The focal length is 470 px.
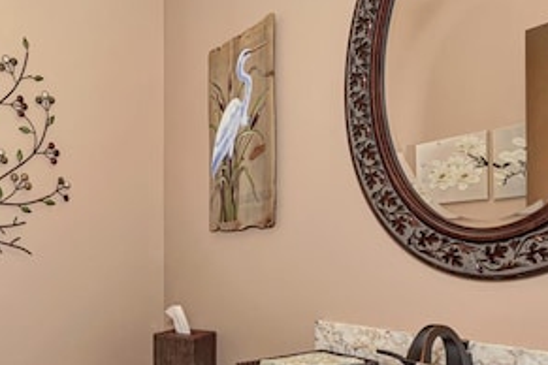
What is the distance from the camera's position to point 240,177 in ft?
5.15

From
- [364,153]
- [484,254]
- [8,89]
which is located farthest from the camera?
[8,89]

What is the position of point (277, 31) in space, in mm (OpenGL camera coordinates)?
(-18, 440, -1543)

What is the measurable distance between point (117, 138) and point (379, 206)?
1077mm

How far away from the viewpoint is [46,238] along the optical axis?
154 centimetres

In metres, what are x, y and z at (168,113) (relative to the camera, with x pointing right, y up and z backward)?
(-0.45, 0.28, -1.96)

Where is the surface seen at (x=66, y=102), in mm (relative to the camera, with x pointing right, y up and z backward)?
(-777, 304, -1674)

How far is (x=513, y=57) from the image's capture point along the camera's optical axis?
110 cm

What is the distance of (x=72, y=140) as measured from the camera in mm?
1668

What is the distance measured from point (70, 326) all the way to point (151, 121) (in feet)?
2.96

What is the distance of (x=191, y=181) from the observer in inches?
71.2

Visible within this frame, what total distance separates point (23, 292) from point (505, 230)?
1.39 meters

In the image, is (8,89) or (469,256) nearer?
(469,256)

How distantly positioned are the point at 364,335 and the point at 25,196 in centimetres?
118

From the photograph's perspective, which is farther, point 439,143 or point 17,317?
point 17,317

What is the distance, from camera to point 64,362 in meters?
1.52

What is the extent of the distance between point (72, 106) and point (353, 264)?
3.79 feet

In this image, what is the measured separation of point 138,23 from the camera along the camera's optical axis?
1.96m

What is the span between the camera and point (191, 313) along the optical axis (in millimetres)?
1718

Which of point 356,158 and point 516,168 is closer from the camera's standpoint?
point 516,168

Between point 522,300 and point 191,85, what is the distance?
1.31 metres

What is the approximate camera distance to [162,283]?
1.88m

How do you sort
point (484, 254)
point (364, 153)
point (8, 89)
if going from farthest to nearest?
point (8, 89)
point (364, 153)
point (484, 254)
